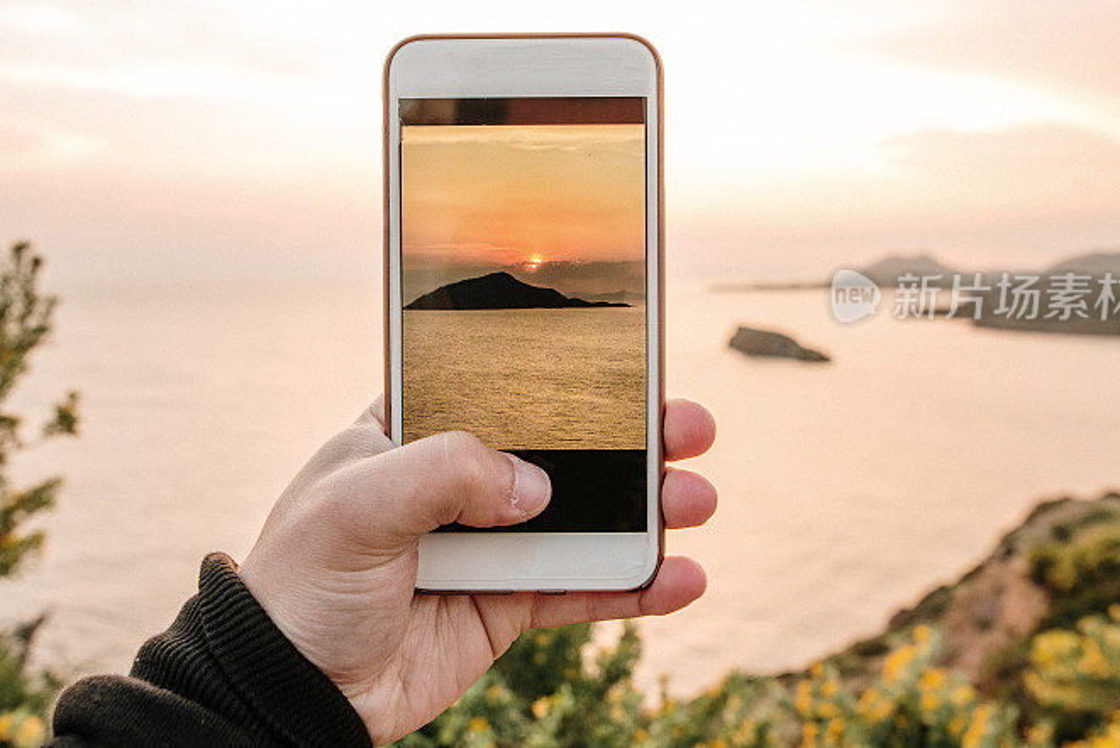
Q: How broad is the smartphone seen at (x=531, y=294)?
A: Somewhere near 7.0 centimeters.
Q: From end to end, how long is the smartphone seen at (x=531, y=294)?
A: I'd put the smartphone seen at (x=531, y=294) at 14.4 centimeters.
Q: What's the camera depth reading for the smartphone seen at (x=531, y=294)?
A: Looks like 30.9 centimeters.
